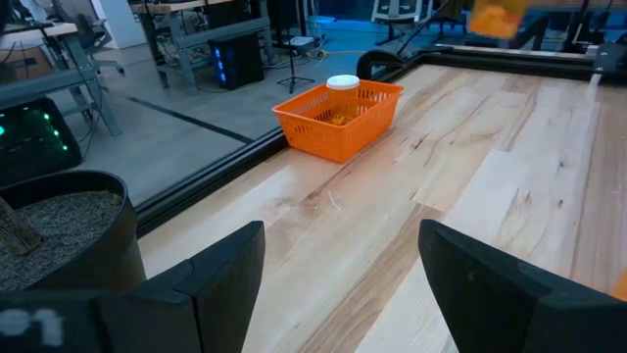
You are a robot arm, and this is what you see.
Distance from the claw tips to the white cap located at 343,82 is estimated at 13.8 in.
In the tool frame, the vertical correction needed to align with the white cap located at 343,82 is 1.3 in up.
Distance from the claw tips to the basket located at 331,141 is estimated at 10.7 in.
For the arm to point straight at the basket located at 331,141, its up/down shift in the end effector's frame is 1.1 in down.
